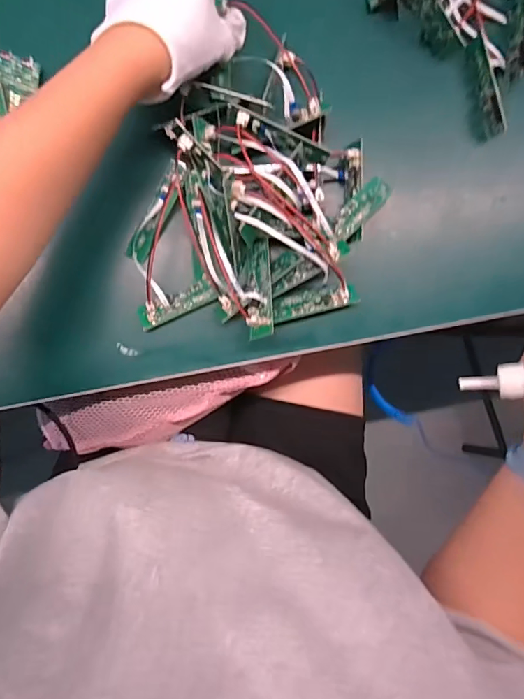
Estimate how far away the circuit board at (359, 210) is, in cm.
35.4
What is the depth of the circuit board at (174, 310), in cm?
36.0
